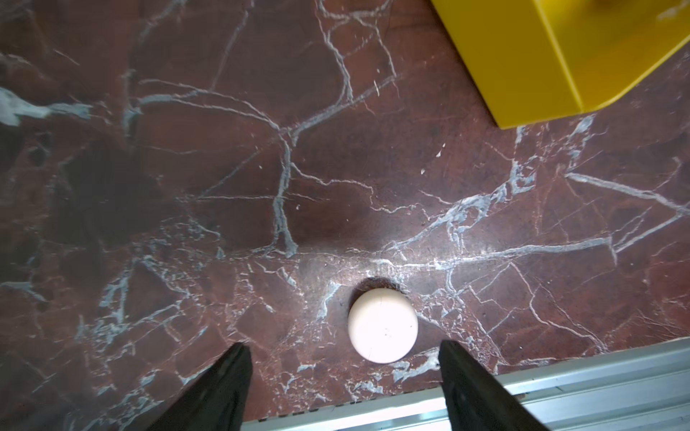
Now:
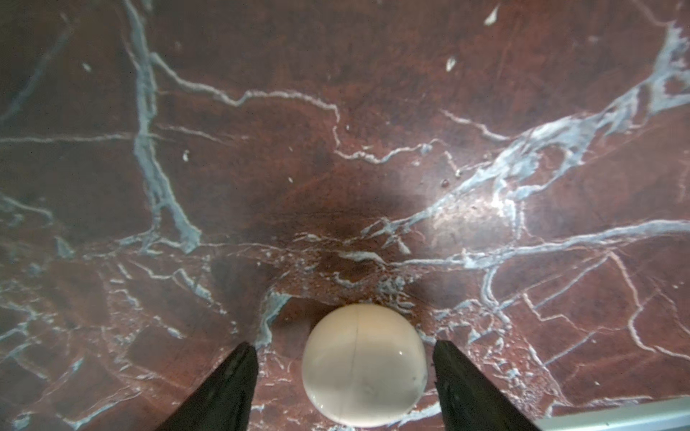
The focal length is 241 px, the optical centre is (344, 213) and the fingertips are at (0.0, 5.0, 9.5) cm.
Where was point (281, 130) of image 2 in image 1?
[345, 197]
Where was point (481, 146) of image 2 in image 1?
[438, 206]
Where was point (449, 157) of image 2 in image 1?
[424, 211]
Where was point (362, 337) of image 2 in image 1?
[384, 308]
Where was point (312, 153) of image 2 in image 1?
[359, 207]
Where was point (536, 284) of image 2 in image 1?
[475, 280]
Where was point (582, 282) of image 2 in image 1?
[499, 279]
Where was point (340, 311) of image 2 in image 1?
[369, 293]
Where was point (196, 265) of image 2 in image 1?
[291, 265]
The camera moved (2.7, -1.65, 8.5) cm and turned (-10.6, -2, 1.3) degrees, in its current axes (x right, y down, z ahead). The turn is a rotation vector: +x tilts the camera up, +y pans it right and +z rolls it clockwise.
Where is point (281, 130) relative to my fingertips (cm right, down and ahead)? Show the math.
In image 1: (345, 197)
Lens distortion: small
Corrected for the turn = (345, 197) rotated by (10.6, 2, -1.3) degrees = (353, 151)
Shift in x = 353 − 281 = 72 px
Pixels from centre = 353 − 344 = 9 px
Depth = (focal length × move right − pixels from centre × move ahead) / shift = (241 × 2.7 − 9 × 8.5) / 72 = (650.7 − 76.5) / 72 = 574.2 / 72 = 8.0 cm
Right of the camera = (x − centre x) × depth / focal length = (281 − 344) × 8.0 / 241 = -2.1 cm
Down from the camera = (y − centre y) × depth / focal length = (130 − 213) × 8.0 / 241 = -2.8 cm
Offset = (right, down, depth) − fingertips = (-2.1, -2.8, 8.0) − (0.0, 5.0, 9.5) = (-2.1, -7.8, -1.5) cm
Between the fingers? no
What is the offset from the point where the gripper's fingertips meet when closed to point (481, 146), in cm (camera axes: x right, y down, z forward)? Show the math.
In image 1: (438, 206)
Lens distortion: small
Corrected for the turn = (438, 206) rotated by (10.6, 2, -1.3) degrees = (450, 158)
Shift in x = 450 − 481 = -31 px
Pixels from centre = 450 − 344 = 106 px
Depth = (focal length × move right − pixels from centre × move ahead) / shift = (241 × 2.7 − 106 × 8.5) / (-31) = (650.7 − 901) / (-31) = -250.3 / (-31) = 8.1 cm
Right of the camera = (x − centre x) × depth / focal length = (481 − 344) × 8.1 / 241 = 4.6 cm
Down from the camera = (y − centre y) × depth / focal length = (146 − 213) × 8.1 / 241 = -2.3 cm
Offset = (right, down, depth) − fingertips = (4.6, -2.3, 8.1) − (0.0, 5.0, 9.5) = (4.6, -7.3, -1.4) cm
Between the fingers? no
